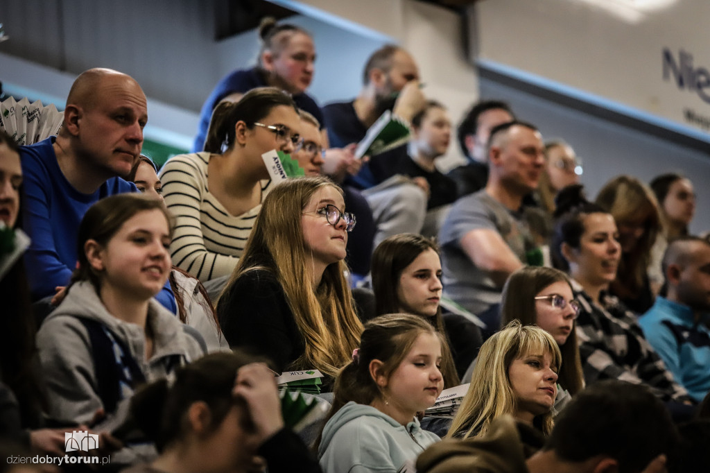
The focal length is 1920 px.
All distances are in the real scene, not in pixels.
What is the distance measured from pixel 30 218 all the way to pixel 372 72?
553 centimetres

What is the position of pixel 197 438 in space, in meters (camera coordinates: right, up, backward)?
(-0.27, -0.34, -3.28)

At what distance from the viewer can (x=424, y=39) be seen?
12.3 metres

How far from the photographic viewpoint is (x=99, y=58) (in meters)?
11.1

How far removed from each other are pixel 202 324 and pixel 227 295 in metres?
0.52

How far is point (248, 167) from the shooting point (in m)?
6.39

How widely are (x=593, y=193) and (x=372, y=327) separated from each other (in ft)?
36.7

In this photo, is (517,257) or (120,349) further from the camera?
(517,257)

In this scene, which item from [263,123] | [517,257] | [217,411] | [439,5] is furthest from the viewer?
[439,5]

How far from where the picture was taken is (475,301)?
812cm

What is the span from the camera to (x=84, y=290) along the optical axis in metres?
3.80

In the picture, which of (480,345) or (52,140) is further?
(480,345)

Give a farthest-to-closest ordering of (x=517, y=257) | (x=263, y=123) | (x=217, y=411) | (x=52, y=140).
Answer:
(x=517, y=257) > (x=263, y=123) > (x=52, y=140) > (x=217, y=411)

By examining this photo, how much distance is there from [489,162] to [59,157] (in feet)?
14.7

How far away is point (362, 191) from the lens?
350 inches

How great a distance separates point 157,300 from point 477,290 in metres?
3.89

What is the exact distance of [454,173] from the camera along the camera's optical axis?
10125 mm

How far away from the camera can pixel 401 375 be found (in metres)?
4.89

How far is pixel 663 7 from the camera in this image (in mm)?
14664

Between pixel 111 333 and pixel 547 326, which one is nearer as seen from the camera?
pixel 111 333

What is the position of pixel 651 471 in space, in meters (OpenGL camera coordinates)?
(0.58, -0.46, -3.75)

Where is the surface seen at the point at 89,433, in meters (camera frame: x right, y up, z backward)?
(-0.47, -0.35, -3.39)

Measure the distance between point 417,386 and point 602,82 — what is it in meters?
9.35
